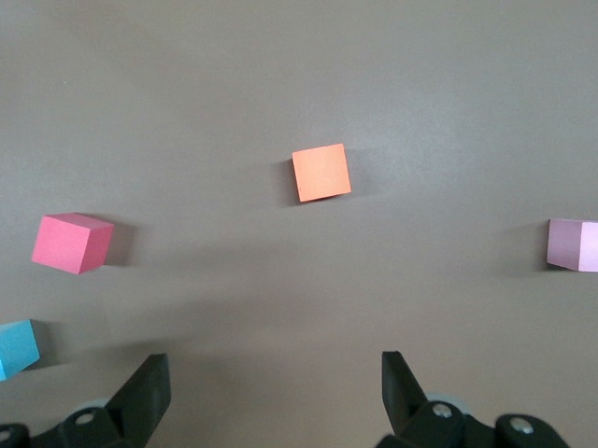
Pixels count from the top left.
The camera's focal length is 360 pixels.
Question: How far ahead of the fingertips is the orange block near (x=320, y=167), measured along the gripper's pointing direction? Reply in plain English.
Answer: 27.8cm or so.

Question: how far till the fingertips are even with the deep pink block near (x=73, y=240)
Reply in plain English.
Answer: Roughly 27.4cm.

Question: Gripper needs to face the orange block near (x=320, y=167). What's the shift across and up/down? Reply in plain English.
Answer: 3.7cm to the right and 9.7cm up, then it's aligned.

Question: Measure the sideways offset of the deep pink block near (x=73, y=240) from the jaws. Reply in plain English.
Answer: Should be 26.2cm to the left.

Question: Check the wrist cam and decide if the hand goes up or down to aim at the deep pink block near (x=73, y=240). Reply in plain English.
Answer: Go up to aim at the deep pink block near (x=73, y=240).

